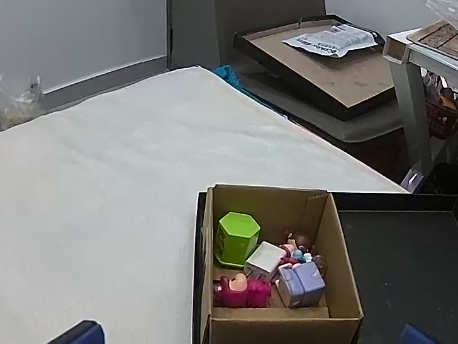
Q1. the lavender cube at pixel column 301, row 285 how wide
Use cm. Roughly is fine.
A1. 5 centimetres

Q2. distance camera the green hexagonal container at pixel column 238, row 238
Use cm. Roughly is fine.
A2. 57 centimetres

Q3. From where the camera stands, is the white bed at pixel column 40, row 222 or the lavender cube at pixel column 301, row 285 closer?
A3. the lavender cube

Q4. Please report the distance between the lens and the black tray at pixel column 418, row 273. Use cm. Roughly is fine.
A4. 64 centimetres

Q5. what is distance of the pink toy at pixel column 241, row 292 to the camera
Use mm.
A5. 546 millimetres

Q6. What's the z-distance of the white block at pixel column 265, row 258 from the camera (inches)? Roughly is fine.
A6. 23 inches

